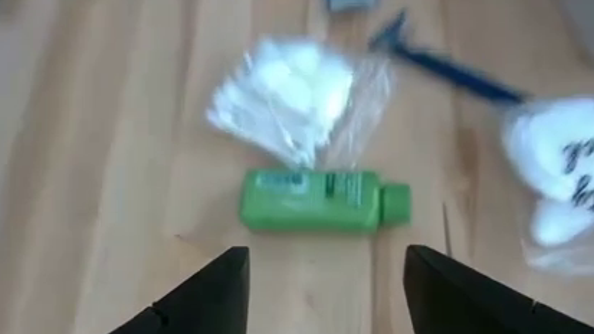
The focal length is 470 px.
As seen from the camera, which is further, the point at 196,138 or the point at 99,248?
the point at 196,138

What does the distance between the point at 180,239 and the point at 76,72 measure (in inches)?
6.53

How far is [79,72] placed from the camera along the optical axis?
360 millimetres

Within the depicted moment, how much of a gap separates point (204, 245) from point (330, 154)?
0.323ft

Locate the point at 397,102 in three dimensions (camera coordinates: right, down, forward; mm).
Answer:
(67, -43, 318)

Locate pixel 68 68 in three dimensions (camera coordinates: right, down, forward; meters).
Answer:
(-0.177, -0.076, 0.363)

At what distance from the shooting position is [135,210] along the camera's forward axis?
0.998ft

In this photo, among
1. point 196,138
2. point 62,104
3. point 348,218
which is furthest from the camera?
point 62,104

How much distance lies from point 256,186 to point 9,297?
17.3 centimetres

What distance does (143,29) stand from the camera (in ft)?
1.222

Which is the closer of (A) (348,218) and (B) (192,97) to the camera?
(A) (348,218)

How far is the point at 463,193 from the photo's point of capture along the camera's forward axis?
0.285 m

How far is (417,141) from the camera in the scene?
0.304 metres

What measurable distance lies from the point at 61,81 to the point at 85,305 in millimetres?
176

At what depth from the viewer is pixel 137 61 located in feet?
1.178

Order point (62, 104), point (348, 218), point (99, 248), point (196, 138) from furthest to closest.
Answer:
point (62, 104) → point (196, 138) → point (99, 248) → point (348, 218)

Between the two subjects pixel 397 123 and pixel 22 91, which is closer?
pixel 397 123

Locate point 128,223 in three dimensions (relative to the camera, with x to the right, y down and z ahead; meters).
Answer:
(-0.109, 0.037, 0.301)

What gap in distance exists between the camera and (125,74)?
35.5cm

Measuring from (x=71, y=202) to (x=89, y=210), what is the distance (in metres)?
0.016

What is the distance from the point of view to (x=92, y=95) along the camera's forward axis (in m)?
0.349

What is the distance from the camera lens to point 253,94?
0.331 metres

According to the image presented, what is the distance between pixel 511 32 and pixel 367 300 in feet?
0.695
